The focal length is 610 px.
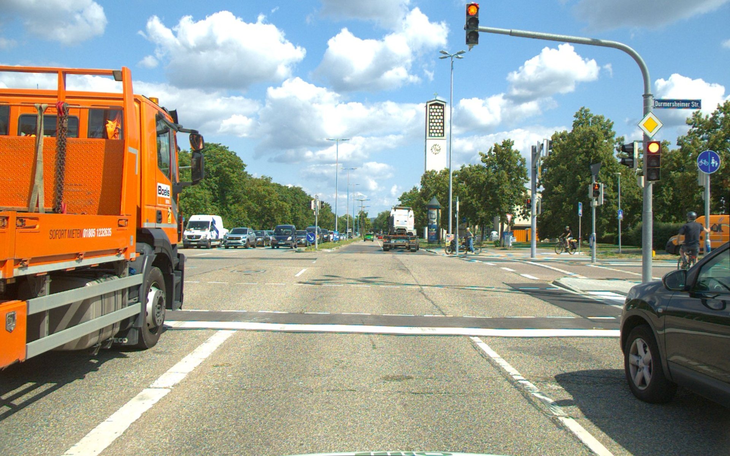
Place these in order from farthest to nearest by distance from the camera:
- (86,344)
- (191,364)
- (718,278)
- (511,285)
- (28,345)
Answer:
(511,285) → (191,364) → (86,344) → (718,278) → (28,345)

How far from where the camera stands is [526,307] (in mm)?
11385

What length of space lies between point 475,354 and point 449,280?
955 cm

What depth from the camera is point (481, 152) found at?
59.2 metres

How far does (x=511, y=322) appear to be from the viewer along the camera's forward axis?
973cm

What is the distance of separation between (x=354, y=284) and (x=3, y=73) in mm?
9698

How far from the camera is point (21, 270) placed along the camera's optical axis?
4175 millimetres

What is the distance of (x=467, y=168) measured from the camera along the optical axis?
229ft

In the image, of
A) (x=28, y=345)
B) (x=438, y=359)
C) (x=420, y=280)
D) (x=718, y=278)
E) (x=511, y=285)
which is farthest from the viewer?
(x=420, y=280)

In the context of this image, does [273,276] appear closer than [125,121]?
No

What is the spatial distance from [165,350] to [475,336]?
4.07 m

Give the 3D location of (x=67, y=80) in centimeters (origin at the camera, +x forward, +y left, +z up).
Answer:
(651, 322, 145)

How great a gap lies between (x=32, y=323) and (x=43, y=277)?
343 millimetres

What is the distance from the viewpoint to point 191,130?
8.27 m

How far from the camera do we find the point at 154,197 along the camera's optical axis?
7217mm

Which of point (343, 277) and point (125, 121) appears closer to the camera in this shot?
point (125, 121)

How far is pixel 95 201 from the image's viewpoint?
21.0 ft

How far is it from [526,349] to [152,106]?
535cm

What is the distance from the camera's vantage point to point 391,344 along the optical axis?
25.4ft

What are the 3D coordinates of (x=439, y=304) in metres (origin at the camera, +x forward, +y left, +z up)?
(11.78, -1.32, -1.46)

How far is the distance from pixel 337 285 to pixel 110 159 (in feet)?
29.1

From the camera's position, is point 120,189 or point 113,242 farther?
point 120,189

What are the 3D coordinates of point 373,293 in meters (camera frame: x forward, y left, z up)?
(13.58, -0.07, -1.45)
